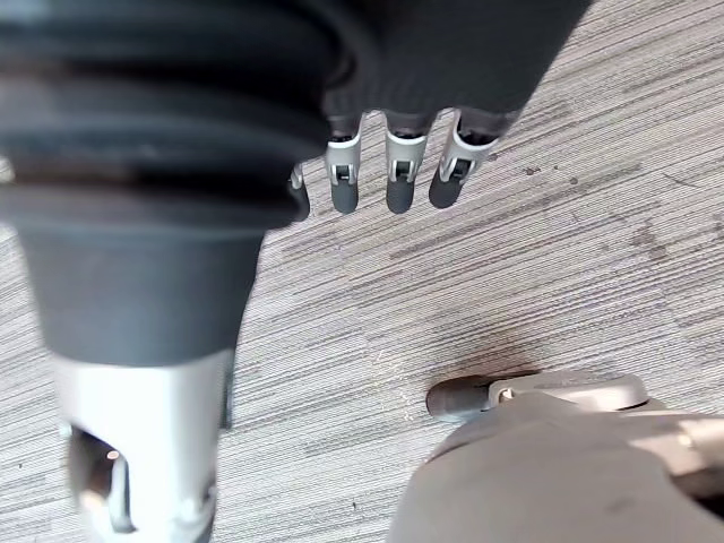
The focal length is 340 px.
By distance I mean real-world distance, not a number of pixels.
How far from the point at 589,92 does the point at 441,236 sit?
1.038 ft

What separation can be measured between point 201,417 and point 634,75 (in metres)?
0.732

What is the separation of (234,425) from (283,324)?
218mm

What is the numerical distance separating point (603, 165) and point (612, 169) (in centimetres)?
1.4

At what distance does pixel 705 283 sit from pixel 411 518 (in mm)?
585

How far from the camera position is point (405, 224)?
60.6cm

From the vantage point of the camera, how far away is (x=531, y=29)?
6.0 centimetres

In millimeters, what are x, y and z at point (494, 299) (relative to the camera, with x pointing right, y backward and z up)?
(229, -550, -25)

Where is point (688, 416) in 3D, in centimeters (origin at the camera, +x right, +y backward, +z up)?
(15.0, -14.9, -6.0)

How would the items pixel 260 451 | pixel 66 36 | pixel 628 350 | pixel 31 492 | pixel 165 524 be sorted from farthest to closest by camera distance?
pixel 31 492 > pixel 260 451 > pixel 628 350 > pixel 165 524 > pixel 66 36

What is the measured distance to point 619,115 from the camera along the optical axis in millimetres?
517

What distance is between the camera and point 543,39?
2.49 inches

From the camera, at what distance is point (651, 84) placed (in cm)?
50.8

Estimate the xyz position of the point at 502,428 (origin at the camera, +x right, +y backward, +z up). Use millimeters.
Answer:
(76, -172, -73)

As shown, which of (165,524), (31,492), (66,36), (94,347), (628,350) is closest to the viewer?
(66,36)

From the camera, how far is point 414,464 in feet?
1.818

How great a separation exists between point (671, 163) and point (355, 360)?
1.864 feet

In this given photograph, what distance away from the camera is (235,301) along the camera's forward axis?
71 mm

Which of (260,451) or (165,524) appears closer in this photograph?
(165,524)

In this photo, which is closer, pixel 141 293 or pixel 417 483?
pixel 141 293

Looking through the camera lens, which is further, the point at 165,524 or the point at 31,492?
the point at 31,492

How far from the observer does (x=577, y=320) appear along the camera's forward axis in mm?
515

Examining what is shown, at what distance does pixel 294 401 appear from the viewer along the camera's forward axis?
0.629m
